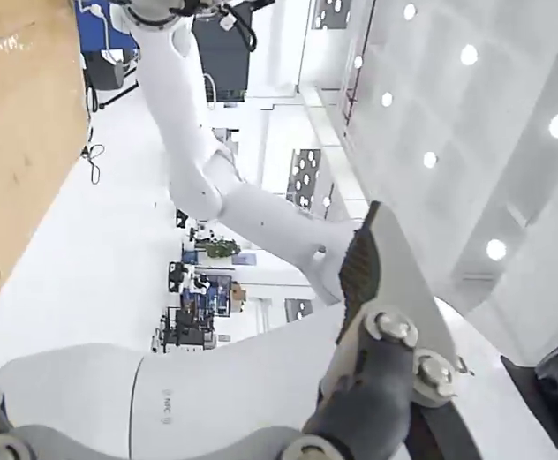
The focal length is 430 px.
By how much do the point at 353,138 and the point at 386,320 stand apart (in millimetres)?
8502

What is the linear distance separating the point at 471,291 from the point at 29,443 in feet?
23.15

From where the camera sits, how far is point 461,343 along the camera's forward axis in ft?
1.68

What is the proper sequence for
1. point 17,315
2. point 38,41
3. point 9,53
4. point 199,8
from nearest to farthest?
point 9,53
point 38,41
point 199,8
point 17,315

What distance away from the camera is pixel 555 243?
5602mm

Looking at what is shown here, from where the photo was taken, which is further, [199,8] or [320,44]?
[320,44]

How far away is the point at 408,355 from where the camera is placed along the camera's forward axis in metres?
0.09

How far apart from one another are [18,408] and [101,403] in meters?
0.10

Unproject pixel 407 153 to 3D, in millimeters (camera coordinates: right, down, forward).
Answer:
(1910, -1185, 7102)

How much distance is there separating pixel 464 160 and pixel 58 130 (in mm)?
6483

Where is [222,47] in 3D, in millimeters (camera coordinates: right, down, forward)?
(-607, -2134, 4823)

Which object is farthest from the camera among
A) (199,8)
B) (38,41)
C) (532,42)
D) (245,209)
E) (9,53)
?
(532,42)

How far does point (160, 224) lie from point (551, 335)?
4.94 meters

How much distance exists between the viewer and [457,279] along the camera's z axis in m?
6.51

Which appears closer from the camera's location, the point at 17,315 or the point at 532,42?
the point at 17,315

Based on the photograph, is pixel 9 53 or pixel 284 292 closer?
pixel 9 53

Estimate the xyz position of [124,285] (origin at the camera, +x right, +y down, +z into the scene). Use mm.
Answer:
(-1726, 661, 4687)

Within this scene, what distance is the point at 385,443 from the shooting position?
7.4 cm

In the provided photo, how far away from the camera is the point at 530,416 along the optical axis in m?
0.51

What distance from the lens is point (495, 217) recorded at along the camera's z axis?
6.05 metres

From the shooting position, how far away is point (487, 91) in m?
5.82

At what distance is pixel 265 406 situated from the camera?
47.5 cm

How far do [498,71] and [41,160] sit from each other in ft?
20.83
